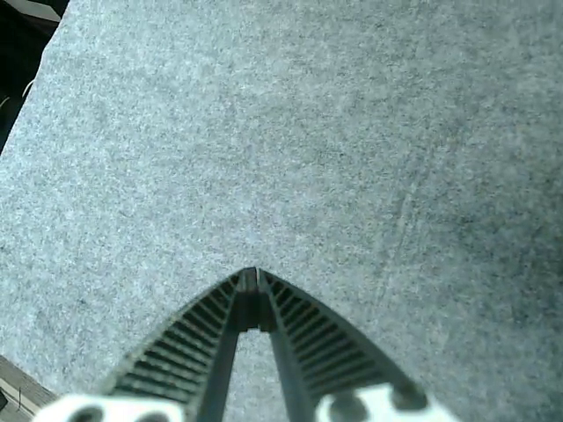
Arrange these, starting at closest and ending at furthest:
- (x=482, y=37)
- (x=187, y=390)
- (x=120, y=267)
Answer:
(x=187, y=390), (x=482, y=37), (x=120, y=267)

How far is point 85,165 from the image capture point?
14.12 inches

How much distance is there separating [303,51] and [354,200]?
0.127m

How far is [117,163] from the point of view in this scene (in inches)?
13.73

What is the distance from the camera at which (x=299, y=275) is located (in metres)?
0.284

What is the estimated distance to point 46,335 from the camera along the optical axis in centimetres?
33.8

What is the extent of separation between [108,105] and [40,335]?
0.687 feet

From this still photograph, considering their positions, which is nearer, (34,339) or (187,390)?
(187,390)

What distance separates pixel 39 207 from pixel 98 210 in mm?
68

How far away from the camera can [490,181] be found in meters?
0.258

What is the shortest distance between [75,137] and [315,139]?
0.227 meters

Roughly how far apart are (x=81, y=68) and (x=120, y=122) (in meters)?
0.078

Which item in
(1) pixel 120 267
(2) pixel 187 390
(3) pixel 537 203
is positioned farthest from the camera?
(1) pixel 120 267

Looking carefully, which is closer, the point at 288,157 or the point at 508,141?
the point at 508,141

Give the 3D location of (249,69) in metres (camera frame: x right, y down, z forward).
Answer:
(-0.025, -0.117, 0.325)

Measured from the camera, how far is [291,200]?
296mm

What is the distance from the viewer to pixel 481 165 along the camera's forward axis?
0.261 metres

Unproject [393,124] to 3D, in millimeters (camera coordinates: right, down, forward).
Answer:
(81, -62, 282)

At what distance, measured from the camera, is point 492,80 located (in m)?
0.268

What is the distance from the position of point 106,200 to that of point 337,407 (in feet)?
1.040

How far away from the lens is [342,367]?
87 millimetres

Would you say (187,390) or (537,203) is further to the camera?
(537,203)

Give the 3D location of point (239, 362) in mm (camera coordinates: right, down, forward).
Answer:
(-29, 108, 285)
